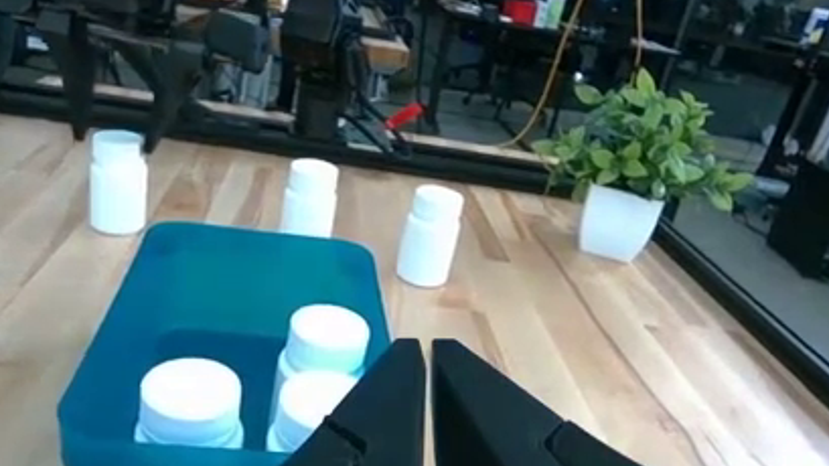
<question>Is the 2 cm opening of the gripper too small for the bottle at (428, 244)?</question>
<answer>Yes</answer>
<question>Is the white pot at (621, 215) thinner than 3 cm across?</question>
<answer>No</answer>
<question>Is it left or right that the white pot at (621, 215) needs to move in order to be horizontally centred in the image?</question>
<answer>left</answer>
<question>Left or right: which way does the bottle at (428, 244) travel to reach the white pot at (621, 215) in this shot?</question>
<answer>right</answer>
